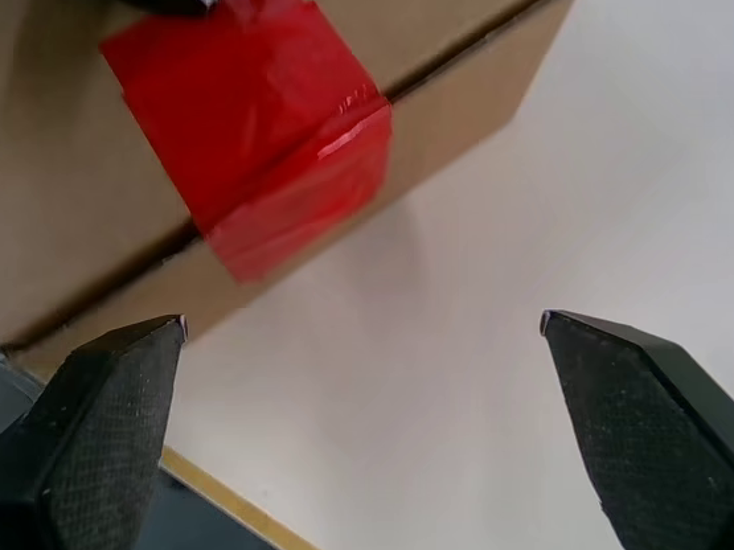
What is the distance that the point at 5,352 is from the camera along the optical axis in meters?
0.101

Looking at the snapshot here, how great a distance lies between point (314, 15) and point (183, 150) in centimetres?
4.1

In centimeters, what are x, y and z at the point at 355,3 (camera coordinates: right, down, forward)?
(-0.3, -6.1, 11.8)

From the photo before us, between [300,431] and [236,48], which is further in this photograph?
[300,431]

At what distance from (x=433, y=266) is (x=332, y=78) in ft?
0.226

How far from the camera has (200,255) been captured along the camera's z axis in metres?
0.111

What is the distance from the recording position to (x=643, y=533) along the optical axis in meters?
0.071

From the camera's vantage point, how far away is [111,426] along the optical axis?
6.8cm

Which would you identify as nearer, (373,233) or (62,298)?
(62,298)

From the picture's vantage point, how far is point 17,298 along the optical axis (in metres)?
0.102

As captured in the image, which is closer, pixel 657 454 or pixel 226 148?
pixel 657 454

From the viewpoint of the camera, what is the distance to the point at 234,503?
0.139 meters

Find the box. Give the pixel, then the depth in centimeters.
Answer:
[21, 168], 10.6 centimeters

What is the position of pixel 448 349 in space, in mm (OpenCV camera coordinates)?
(23, 21, 151)

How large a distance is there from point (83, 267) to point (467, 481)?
109mm

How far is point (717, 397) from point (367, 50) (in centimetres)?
9.2

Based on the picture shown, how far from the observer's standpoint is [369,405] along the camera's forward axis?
14.8 cm

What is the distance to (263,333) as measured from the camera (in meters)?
0.155
